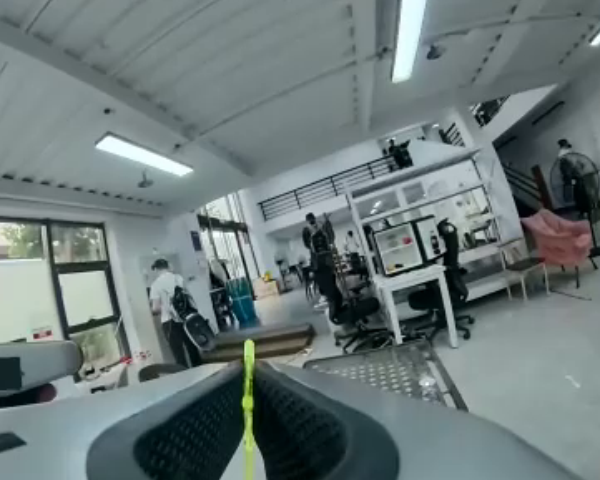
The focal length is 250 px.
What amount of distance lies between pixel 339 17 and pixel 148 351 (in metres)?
4.160

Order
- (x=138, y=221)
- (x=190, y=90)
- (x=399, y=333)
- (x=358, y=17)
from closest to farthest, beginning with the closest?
(x=358, y=17), (x=190, y=90), (x=399, y=333), (x=138, y=221)

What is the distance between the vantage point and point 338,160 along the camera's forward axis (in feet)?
24.518

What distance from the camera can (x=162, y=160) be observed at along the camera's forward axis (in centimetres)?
219.2

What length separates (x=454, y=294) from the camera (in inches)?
90.61

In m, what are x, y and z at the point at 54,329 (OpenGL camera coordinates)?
(-2.938, -1.124, -2.063)

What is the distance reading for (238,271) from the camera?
631.2 cm

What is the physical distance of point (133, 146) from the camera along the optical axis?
1792 mm

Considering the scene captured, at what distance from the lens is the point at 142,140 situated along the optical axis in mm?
2229

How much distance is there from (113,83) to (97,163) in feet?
4.191

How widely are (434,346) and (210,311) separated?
3.450 m

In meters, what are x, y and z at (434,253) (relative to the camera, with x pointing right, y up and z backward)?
(1.359, -0.130, -2.450)

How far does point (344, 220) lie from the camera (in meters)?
8.112

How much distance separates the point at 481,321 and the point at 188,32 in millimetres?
3668

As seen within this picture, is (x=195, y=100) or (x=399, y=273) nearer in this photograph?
(x=195, y=100)

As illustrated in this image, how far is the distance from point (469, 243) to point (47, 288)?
22.946 ft

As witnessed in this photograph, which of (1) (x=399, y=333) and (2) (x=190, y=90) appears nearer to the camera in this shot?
(2) (x=190, y=90)

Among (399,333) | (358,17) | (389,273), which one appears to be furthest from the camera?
(389,273)

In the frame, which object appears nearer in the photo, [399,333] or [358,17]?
[358,17]

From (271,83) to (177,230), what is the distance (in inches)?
137.41

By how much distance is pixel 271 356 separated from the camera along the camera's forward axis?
3131 millimetres

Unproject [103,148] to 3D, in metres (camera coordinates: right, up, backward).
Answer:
(-1.575, 0.771, -1.599)

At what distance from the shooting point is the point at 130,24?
1.052 meters
